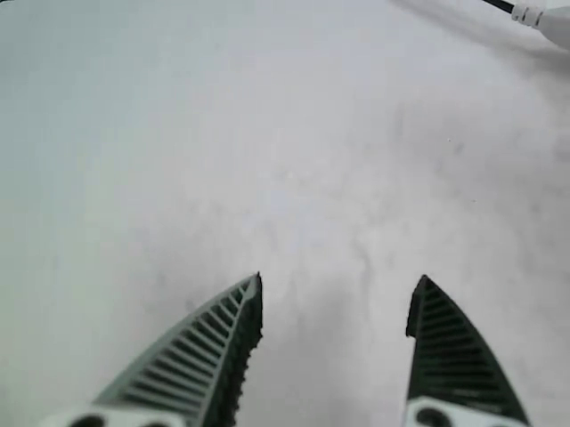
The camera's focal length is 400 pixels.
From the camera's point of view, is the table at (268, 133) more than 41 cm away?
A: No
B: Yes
A: No
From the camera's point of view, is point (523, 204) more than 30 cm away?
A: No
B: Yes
A: No
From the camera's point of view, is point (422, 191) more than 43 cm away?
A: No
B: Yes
A: No
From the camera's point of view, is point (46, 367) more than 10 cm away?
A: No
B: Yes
B: Yes
